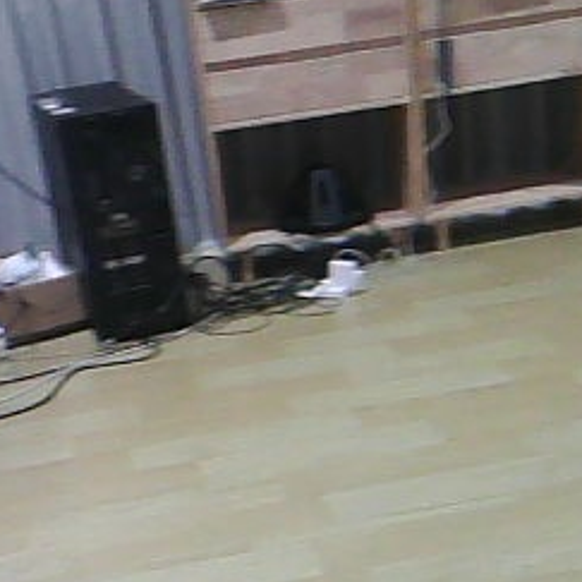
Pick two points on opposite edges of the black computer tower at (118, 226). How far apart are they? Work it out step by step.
True size: about 67.4 cm
Endpoints: (90, 84), (140, 338)
Size in pixels = sqrt((140 - 90)^2 + (338 - 84)^2) = 259 px
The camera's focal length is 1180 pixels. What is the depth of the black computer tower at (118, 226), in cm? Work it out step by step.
Depth = focal length * true size / size in pixels = 1180 * 67.4 / 259 = 307.1 cm
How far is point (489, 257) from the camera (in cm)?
336.8
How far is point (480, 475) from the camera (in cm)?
217.7
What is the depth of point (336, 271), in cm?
322.2
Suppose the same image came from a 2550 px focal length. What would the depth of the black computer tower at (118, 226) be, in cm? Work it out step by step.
Depth = focal length * true size / size in pixels = 2550 * 67.4 / 259 = 663.6 cm
